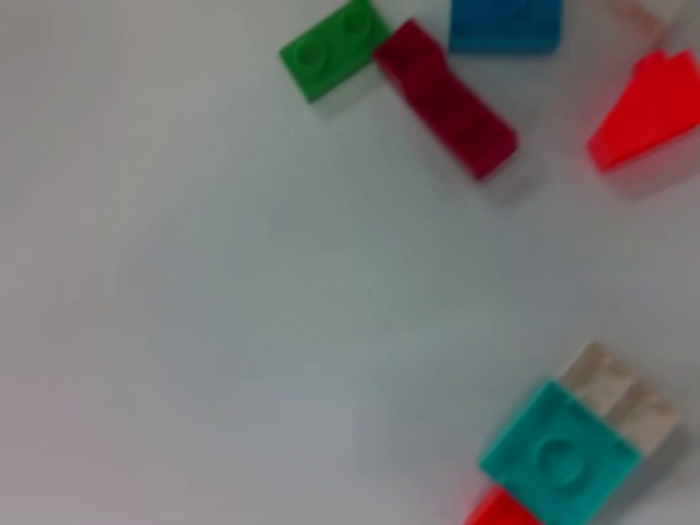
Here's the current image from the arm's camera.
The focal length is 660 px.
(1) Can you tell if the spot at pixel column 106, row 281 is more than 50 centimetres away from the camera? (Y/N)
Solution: N
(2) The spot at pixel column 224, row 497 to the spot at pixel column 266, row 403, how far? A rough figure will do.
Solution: 3 centimetres
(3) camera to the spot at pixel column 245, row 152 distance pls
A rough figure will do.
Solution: 21 centimetres
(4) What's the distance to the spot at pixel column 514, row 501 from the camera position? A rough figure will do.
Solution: 18 centimetres
